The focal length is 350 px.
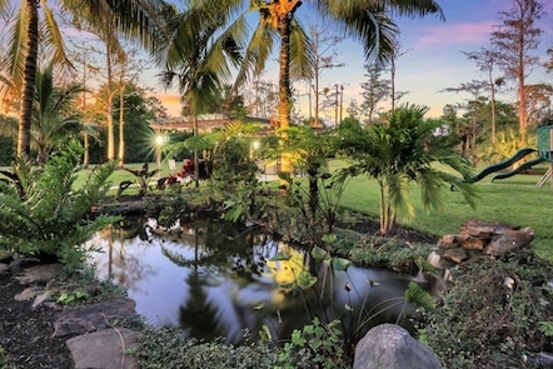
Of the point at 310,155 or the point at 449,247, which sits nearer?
the point at 449,247

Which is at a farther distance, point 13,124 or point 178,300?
point 13,124

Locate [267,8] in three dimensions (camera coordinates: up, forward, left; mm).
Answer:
(3461, 6578, 201)

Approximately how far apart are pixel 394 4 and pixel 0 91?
923 centimetres

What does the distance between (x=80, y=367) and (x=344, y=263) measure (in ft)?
5.04

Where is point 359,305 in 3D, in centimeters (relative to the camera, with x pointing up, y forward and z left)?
(-94, 282, -63)

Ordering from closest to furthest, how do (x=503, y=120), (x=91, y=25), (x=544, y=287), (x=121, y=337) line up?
1. (x=121, y=337)
2. (x=544, y=287)
3. (x=91, y=25)
4. (x=503, y=120)

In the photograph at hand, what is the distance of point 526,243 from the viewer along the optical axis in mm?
3013

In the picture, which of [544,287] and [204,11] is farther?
[204,11]

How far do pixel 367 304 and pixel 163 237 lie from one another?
131 inches

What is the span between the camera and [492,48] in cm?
1863

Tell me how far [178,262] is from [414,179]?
278 centimetres

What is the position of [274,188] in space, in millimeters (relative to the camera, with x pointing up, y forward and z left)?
(-66, 7779, 73)

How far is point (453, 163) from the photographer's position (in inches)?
155

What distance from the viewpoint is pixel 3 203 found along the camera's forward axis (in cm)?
280

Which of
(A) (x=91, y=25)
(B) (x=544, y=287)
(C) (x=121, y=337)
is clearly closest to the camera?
(C) (x=121, y=337)

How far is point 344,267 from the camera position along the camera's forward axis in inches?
85.7

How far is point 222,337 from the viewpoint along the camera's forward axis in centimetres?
231

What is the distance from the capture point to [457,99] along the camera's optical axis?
2473 centimetres

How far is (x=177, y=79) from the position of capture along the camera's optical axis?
26.0 ft

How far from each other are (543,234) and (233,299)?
3659 mm

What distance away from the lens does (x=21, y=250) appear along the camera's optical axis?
2.99m

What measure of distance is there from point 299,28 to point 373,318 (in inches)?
289
